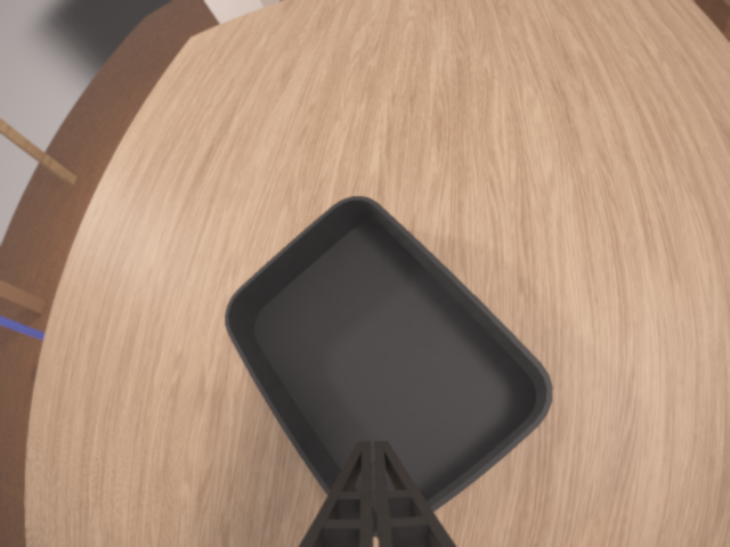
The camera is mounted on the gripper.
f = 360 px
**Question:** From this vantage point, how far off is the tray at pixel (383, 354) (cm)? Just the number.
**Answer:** 25.4

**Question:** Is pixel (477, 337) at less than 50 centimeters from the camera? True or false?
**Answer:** True

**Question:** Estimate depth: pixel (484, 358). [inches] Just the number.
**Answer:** 9.1

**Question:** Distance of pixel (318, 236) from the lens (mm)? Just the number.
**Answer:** 281

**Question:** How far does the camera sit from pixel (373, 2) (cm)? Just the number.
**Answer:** 46.7

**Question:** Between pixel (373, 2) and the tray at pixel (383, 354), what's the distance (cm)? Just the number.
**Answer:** 54.1

